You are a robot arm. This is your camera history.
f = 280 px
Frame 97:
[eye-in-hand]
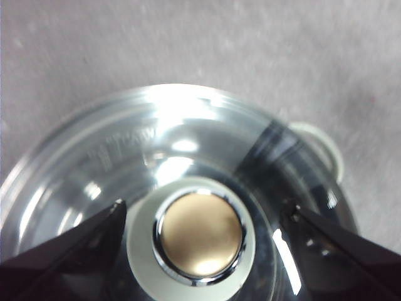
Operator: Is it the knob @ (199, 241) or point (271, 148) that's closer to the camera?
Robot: The knob @ (199, 241).
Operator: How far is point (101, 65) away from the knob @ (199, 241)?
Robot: 32.4 cm.
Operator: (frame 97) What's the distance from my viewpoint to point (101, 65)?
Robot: 38.2 cm.
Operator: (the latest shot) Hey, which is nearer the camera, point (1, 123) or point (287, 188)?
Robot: Point (287, 188).
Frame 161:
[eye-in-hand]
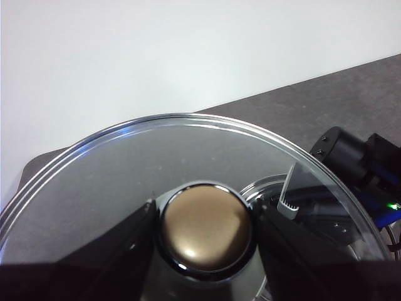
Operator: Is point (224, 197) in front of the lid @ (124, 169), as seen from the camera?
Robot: Yes.
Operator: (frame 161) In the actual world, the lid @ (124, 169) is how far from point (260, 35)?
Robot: 74.7 cm.
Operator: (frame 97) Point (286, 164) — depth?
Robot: 23.4 cm.
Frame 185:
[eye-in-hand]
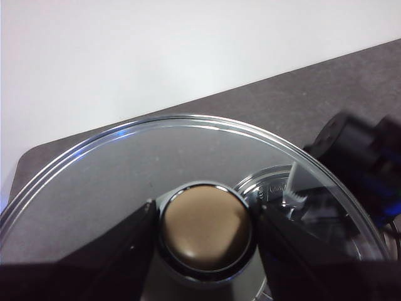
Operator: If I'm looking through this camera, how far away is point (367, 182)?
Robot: 27.2 cm.
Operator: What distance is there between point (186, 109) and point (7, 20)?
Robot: 47.7 cm.
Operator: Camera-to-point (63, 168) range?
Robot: 16.6 cm.
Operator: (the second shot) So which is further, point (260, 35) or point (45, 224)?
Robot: Point (260, 35).
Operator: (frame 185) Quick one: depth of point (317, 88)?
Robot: 82.8 cm.
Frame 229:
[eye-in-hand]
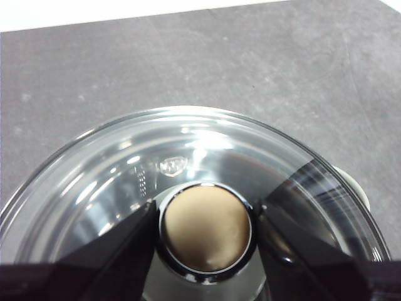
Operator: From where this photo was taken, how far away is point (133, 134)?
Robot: 18.1 cm.
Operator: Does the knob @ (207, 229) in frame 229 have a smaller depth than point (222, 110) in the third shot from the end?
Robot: Yes.
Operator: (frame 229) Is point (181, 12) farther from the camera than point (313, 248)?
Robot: Yes.
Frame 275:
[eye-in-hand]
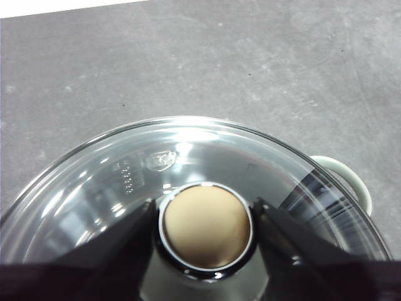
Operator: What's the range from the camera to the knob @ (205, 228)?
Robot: 11.4 cm.
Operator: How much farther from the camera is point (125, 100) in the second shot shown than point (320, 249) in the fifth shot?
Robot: 74.4 cm.
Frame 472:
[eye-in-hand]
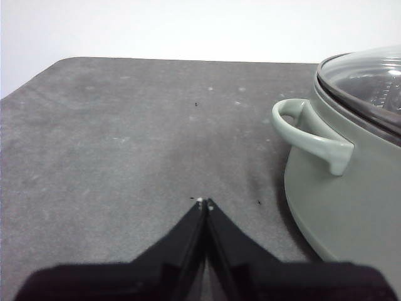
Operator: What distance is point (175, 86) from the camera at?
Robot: 56.9 cm.
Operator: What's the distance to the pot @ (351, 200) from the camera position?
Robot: 18.3 cm.
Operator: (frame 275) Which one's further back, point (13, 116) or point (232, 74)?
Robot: Point (232, 74).
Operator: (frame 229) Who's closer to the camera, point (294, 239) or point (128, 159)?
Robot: Point (294, 239).
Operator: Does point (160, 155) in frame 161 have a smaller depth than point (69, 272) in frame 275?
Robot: No.
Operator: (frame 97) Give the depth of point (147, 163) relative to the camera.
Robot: 25.4 cm.
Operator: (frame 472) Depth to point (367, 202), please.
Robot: 17.2 cm.
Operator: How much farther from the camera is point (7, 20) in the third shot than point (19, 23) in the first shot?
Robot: 23.8 cm.
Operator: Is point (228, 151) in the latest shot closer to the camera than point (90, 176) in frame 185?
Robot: No.
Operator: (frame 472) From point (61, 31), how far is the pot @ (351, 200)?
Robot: 77.6 cm.
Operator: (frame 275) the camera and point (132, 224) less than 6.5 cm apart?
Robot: No.
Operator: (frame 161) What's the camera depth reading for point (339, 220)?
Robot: 17.6 cm.
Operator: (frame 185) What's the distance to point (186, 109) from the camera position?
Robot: 86.4 cm.
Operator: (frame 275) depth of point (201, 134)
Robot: 22.8 cm.
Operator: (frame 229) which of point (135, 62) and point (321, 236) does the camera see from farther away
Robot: Point (135, 62).
